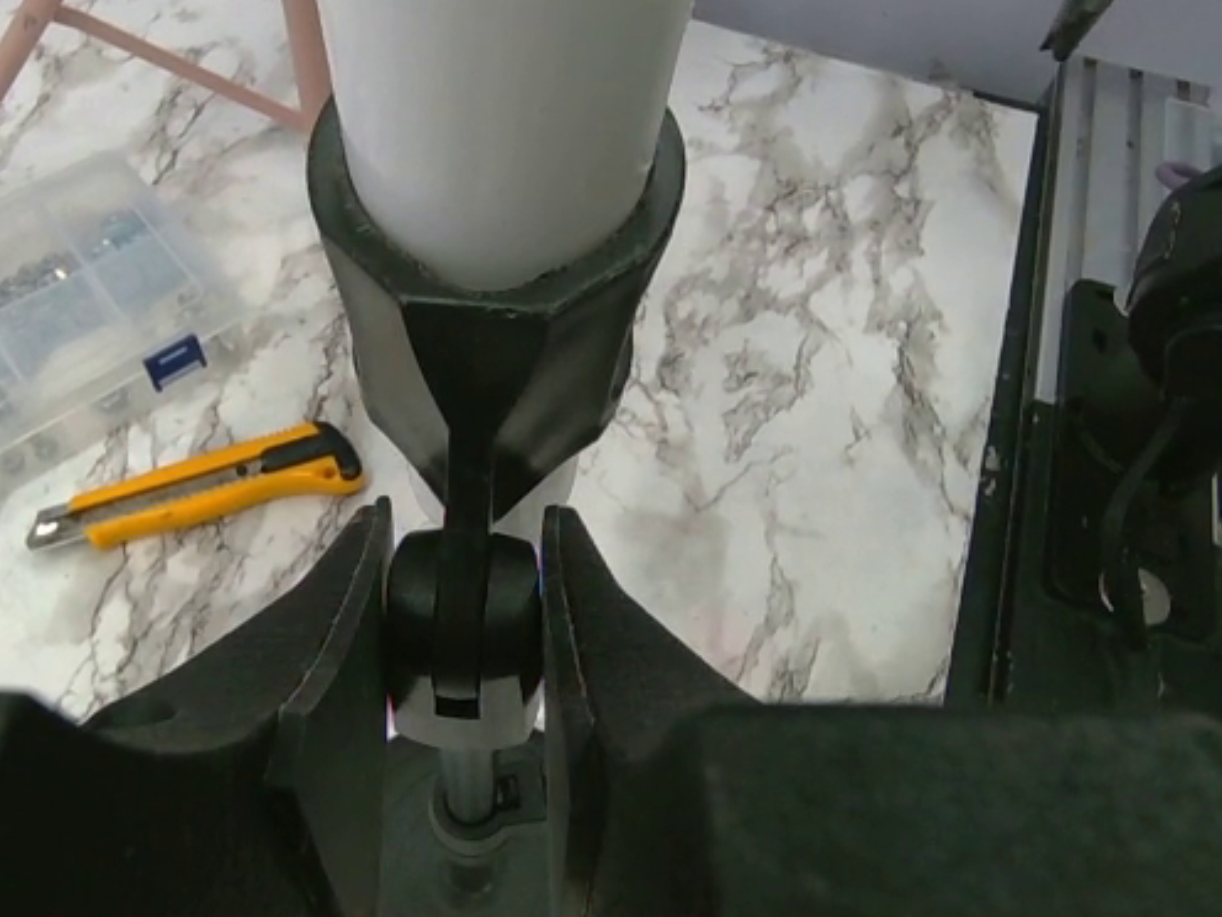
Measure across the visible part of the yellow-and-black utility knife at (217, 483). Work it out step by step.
Physical size ≈ 14.1 cm
Opposite edges: (33, 525), (353, 453)
Apparent size = √((353 − 33)² + (525 − 453)²) = 328 px
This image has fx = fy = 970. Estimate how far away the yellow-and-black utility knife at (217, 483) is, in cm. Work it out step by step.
Distance = focal length × physical size / apparent size = 970 × 14.1 / 328 = 41.7 cm
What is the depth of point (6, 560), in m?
0.420
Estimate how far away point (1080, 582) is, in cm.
42.5
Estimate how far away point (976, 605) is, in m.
0.426
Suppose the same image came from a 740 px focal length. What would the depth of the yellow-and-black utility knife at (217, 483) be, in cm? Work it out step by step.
Distance = focal length × physical size / apparent size = 740 × 14.1 / 328 = 31.8 cm
